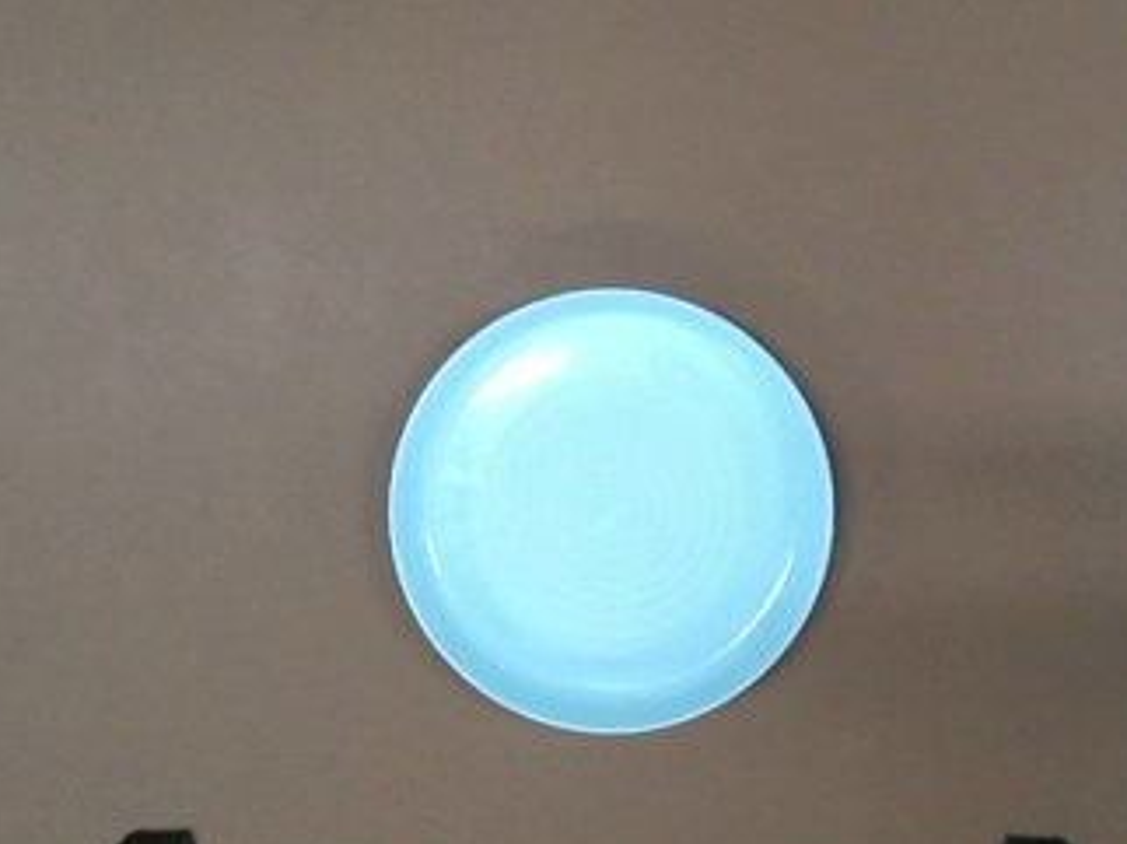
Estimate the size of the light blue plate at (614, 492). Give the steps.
Physical span ≈ 18.5 cm
Edge pixels: (610, 292), (610, 733)
Span in the image = 733 - 292 = 441 px
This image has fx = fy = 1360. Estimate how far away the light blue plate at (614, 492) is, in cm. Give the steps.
Distance from the camera = focal length × physical span / span in the image = 1360 × 18.5 / 441 = 57.1 cm
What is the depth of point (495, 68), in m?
0.583
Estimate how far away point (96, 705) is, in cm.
58.4
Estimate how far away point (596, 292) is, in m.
0.565
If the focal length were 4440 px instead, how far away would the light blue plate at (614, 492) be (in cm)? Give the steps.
Distance from the camera = focal length × physical span / span in the image = 4440 × 18.5 / 441 = 186.3 cm
